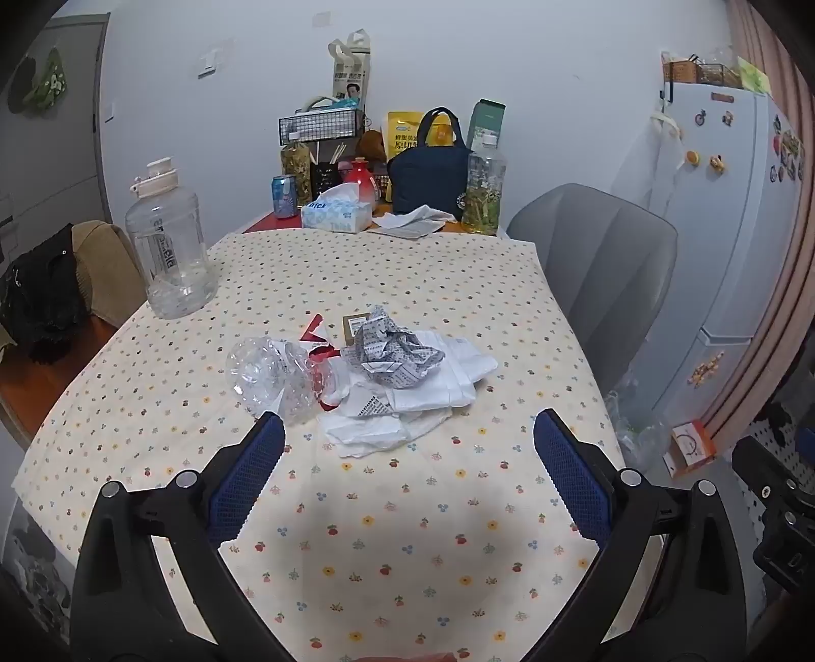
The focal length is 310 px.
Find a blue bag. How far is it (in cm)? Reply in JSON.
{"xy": [431, 173], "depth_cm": 68.9}
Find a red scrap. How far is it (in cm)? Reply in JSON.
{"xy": [308, 334], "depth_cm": 34.6}
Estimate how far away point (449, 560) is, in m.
0.166
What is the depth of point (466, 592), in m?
0.145
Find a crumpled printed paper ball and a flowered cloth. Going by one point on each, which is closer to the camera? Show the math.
Crumpled printed paper ball: pixel (392, 352), depth ≈ 23.9 cm
Flowered cloth: pixel (408, 509), depth ≈ 19.8 cm
Compare the depths: 19.8 < 23.9
Closer to the camera: flowered cloth
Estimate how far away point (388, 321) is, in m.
0.232
